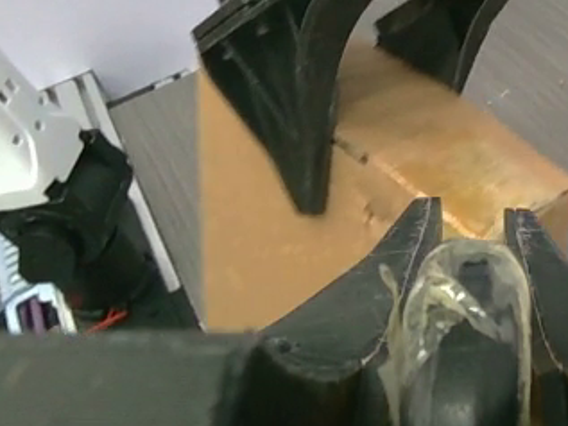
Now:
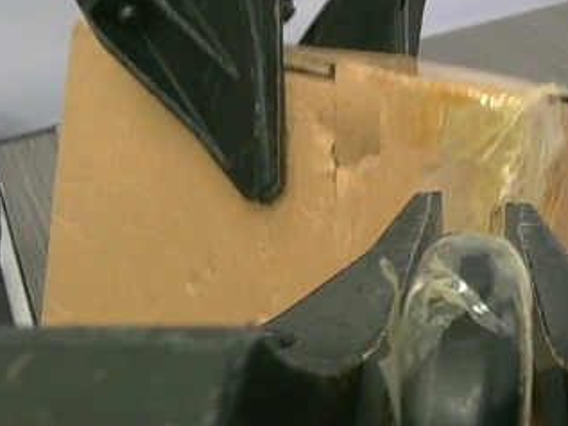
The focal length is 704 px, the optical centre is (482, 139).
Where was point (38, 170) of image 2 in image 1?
[148, 123]
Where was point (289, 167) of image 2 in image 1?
moved
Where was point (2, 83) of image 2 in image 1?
[110, 53]
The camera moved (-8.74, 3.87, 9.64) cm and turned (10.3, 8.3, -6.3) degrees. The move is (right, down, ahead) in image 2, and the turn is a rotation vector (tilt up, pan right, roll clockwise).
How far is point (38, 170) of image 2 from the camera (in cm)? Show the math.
Match in image 1: (148, 123)
Lens distortion: too large to triangulate
Depth ~ 54.7 cm
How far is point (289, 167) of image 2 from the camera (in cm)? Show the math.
Match in image 1: it moved, so can't triangulate
Depth ~ 20.8 cm
